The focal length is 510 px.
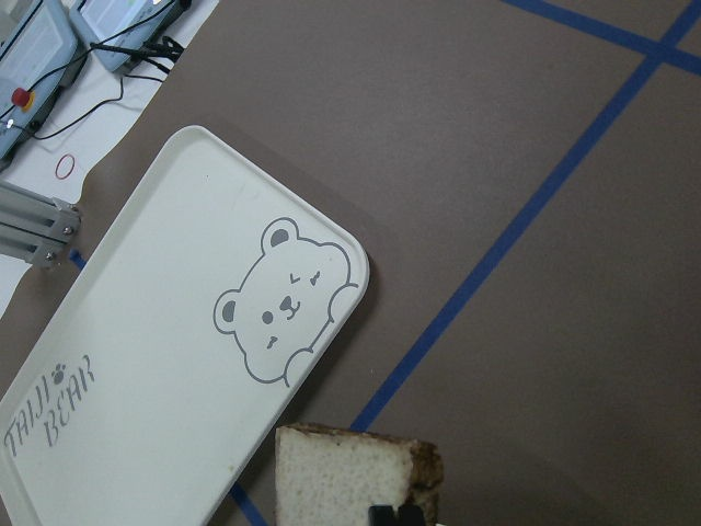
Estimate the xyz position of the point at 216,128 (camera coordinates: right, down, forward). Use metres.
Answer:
(-0.123, -0.122, 0.464)

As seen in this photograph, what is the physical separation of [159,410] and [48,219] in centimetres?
24.3

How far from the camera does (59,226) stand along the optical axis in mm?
514

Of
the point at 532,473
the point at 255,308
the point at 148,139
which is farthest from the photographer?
the point at 148,139

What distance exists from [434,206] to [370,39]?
16.0cm

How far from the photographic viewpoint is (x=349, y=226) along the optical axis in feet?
1.20

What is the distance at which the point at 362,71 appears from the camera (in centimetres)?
39.9

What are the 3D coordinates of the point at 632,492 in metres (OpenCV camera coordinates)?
(0.138, 0.114, 0.247)

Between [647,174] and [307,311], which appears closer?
[647,174]

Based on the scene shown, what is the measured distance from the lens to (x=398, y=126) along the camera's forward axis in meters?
0.37

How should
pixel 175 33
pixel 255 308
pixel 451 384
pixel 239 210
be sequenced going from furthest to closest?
pixel 175 33 > pixel 239 210 > pixel 255 308 > pixel 451 384

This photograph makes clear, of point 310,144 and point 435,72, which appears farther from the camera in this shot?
point 310,144

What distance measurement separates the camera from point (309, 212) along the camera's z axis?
1.244ft

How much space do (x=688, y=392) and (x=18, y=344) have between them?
579 mm

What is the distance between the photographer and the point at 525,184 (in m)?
0.31

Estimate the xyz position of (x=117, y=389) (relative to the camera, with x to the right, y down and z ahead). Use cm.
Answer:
(-19.9, 11.0, 43.2)

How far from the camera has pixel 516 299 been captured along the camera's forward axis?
0.30 m

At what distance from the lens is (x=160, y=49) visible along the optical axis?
67.4 cm

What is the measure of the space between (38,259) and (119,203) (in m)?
0.11

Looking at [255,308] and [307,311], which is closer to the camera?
[307,311]

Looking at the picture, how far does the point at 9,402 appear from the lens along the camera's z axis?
0.49m

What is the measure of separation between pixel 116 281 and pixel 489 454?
1.182 ft

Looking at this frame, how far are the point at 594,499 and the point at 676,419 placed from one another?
57mm
